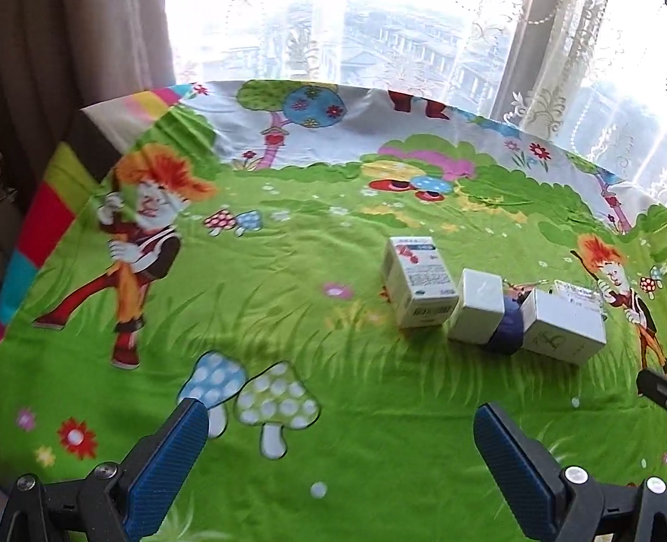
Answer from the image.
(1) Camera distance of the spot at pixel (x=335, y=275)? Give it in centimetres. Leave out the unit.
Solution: 29.7
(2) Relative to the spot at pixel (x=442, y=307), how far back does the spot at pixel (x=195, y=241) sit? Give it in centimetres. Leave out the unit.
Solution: 7.2
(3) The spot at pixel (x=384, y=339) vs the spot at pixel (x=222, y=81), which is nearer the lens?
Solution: spot at pixel (x=384, y=339)
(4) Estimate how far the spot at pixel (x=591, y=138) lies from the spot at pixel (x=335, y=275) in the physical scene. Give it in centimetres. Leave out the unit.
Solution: 61.0
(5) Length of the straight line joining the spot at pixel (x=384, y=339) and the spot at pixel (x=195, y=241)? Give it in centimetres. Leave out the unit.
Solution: 20.7
